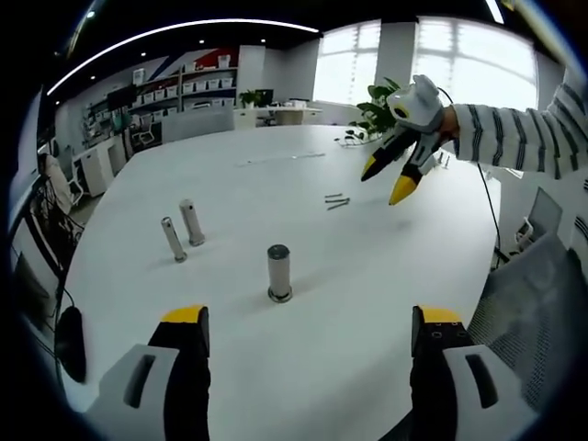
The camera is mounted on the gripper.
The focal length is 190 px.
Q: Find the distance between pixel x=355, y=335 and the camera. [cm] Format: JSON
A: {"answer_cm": 16.6}
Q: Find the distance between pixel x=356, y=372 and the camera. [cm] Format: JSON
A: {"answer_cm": 13.4}
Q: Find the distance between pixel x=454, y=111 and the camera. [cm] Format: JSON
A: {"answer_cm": 20.2}
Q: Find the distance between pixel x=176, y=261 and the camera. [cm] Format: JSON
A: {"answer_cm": 21.5}
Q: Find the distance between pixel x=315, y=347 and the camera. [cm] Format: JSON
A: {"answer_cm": 15.5}
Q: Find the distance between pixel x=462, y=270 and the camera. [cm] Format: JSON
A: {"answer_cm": 24.1}
